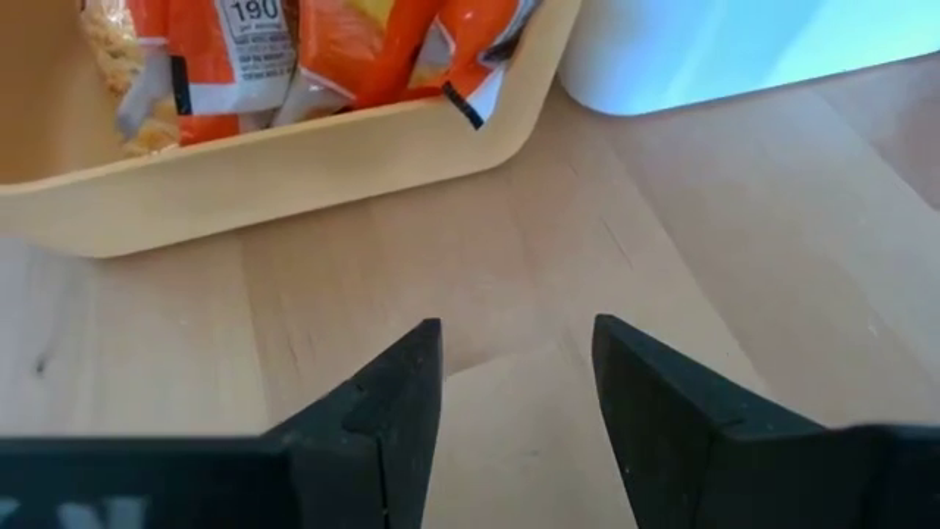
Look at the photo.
- distance from fingertips to the white tray at (705,60)?
1) 5.0 inches
2) 8.7 inches
- 1) 5.0 inches
